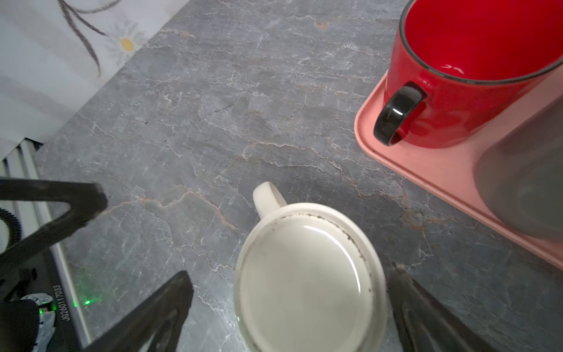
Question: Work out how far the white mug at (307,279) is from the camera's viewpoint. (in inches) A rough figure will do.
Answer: Around 4 inches

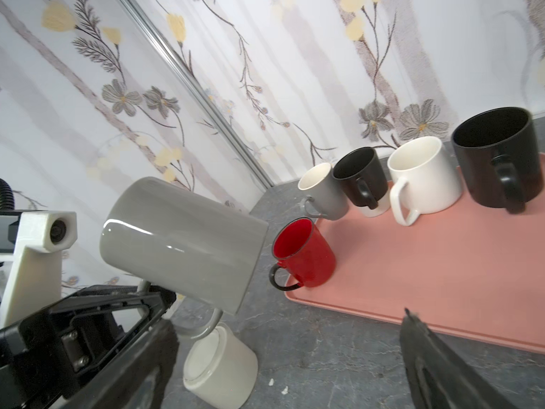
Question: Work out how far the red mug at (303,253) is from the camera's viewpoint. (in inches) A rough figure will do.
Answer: Around 15 inches

